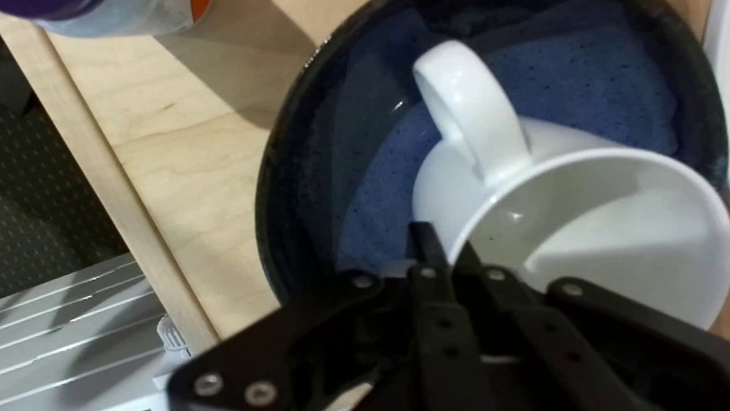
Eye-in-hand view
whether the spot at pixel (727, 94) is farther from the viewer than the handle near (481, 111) Yes
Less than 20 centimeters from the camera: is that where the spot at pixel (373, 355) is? Yes
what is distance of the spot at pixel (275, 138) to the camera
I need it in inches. Approx. 6.5 inches
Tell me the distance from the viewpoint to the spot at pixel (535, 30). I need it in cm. Approx. 20.8 centimeters
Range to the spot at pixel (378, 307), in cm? Approx. 11.9 centimeters
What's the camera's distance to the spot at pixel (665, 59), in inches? Approx. 7.4 inches
